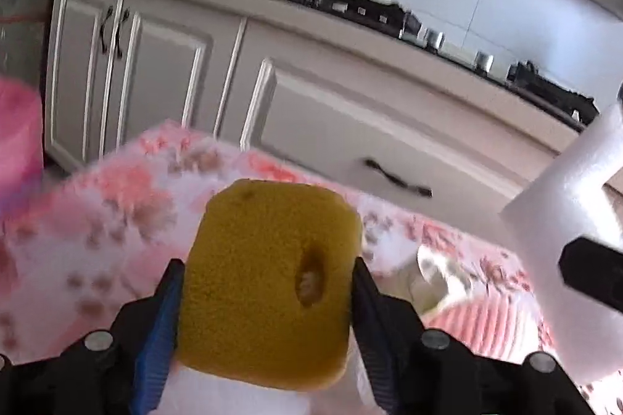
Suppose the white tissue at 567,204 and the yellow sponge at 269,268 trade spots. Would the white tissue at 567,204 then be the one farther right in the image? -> No
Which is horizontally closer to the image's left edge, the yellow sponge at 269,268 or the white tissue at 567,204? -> The yellow sponge
